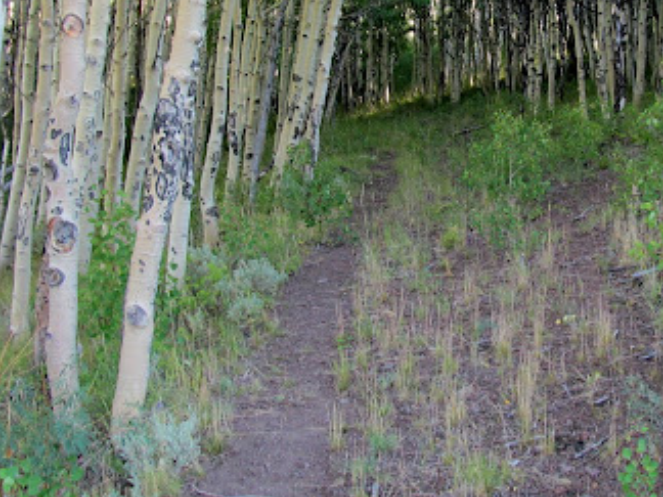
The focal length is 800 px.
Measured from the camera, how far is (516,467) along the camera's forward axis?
483 cm

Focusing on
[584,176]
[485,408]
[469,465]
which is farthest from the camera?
[584,176]

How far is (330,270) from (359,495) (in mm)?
5549

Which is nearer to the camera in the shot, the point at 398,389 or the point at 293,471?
the point at 293,471

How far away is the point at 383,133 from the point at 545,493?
70.3 ft

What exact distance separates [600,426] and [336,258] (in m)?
6.04

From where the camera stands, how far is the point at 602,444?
4.88m

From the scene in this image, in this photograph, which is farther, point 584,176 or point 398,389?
point 584,176

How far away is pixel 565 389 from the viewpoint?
567 centimetres

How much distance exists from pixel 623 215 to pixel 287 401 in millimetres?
5375

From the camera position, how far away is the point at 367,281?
9.10 m

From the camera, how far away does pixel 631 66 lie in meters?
23.6

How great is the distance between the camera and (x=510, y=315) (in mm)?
7142

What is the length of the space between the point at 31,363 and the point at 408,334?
117 inches

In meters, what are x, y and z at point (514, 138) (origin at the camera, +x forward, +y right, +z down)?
(11.92, 2.80, -1.68)

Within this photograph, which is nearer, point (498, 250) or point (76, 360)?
point (76, 360)

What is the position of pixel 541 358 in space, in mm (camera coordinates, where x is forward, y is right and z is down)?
(6185, 1634, 863)

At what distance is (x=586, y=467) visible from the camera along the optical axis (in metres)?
4.71

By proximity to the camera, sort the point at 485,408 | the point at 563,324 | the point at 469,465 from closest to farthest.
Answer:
the point at 469,465 < the point at 485,408 < the point at 563,324

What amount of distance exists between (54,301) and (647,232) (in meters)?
6.16

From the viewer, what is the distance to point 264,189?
1473cm

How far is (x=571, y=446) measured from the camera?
496 cm

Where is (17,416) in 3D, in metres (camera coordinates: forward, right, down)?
(5.42, -1.90, 1.01)
